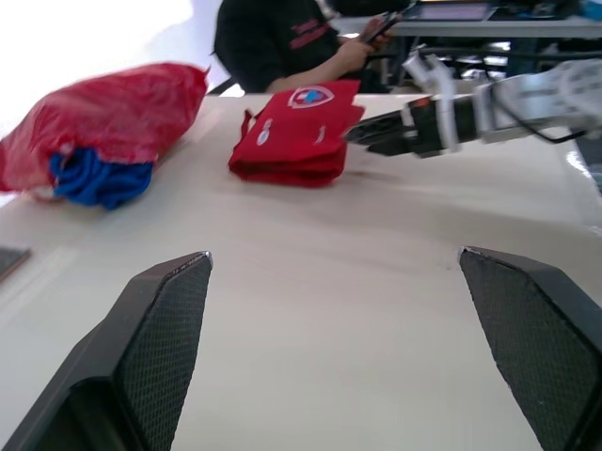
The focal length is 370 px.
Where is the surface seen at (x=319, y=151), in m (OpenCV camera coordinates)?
(0.020, -0.091, 0.451)

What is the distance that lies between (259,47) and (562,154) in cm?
75.7

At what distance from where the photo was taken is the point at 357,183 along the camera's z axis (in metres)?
0.46

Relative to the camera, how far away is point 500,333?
8.4cm

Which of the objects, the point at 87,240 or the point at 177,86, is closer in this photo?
the point at 87,240

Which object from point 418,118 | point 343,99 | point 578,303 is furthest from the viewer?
point 343,99

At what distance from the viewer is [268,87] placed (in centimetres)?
94.9

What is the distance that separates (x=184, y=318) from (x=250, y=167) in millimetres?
447

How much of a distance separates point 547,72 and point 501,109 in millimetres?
49

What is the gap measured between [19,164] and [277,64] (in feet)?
2.20

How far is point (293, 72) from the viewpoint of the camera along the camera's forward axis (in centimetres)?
100.8

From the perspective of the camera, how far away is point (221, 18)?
3.119 ft

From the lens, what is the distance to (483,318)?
93 mm

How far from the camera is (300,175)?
486 mm

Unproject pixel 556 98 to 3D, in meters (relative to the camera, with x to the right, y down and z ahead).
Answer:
(0.233, -0.119, 0.335)

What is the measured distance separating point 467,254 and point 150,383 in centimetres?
8.3

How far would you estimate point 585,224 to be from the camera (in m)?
0.37

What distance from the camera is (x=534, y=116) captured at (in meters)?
0.34

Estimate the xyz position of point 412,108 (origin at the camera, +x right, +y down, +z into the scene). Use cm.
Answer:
(11.6, -12.5, 38.8)

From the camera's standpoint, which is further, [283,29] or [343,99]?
[283,29]

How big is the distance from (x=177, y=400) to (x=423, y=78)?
40.5 centimetres

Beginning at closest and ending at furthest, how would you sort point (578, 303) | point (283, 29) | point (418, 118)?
point (578, 303)
point (418, 118)
point (283, 29)
